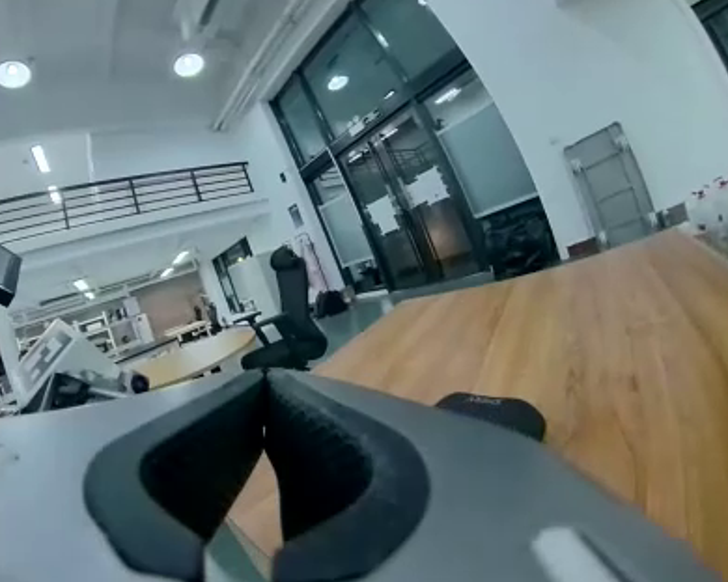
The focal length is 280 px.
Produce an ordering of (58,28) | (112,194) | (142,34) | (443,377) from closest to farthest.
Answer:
(443,377), (58,28), (142,34), (112,194)

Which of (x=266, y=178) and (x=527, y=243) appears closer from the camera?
(x=527, y=243)

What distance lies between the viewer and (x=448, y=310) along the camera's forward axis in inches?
34.14

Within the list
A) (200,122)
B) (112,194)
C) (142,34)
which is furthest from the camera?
(200,122)

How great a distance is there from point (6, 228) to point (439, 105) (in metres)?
6.236

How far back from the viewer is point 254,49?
3063 millimetres

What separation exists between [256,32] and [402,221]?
3.582 m

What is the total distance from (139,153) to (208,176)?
128.2 cm

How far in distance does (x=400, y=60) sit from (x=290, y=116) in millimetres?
2135

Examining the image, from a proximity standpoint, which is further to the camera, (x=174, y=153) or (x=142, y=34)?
(x=174, y=153)

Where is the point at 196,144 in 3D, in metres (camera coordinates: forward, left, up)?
(3.984, 2.896, 2.617)

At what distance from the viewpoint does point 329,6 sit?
259.4 cm

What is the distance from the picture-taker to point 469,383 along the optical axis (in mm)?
485

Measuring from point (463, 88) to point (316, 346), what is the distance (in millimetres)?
3224

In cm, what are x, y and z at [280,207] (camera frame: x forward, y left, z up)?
(460.2, 139.8, 143.2)

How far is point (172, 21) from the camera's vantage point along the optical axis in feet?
6.723

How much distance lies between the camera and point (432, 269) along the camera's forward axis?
3971 mm

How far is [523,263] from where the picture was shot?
2973 mm

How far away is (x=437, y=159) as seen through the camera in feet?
10.974

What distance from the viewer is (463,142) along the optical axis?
3.159 meters

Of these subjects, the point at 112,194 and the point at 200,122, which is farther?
the point at 200,122

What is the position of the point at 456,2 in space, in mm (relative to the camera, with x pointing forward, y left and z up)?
(2086, -1219, 2792)

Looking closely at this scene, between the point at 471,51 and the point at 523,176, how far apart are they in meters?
1.417
